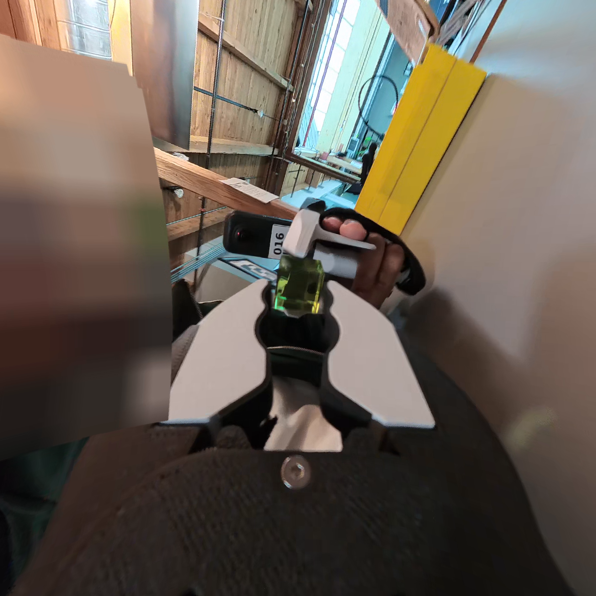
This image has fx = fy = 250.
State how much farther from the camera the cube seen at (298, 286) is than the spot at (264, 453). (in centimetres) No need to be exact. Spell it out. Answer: Eight centimetres.
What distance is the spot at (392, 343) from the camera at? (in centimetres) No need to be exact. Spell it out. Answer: Nine centimetres.
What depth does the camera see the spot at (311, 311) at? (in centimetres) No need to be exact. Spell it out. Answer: Fourteen centimetres.
